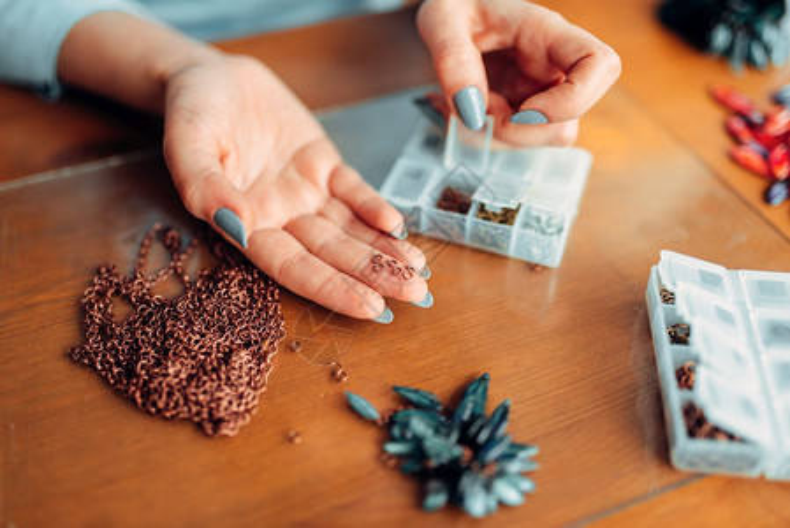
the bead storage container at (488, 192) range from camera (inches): 20
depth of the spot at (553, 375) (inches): 18
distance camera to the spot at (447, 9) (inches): 21
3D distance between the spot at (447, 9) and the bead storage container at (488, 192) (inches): 4
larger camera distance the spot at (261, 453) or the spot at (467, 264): spot at (467, 264)
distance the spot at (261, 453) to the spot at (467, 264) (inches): 6
